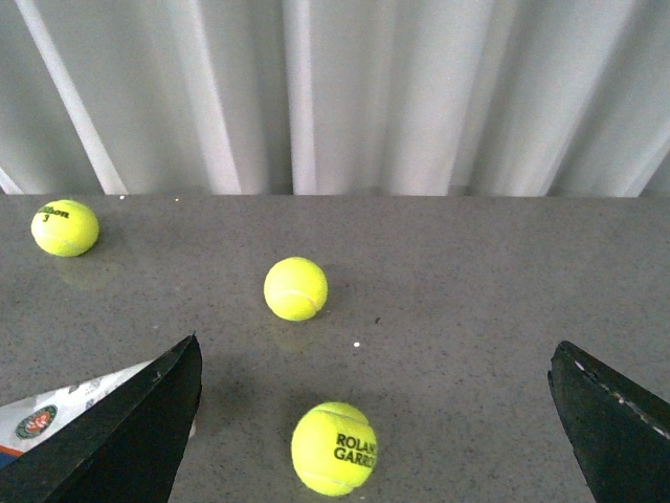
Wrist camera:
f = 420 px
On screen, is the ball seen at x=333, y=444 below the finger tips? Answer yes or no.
Yes

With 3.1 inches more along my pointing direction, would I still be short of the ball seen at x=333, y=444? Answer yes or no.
Yes

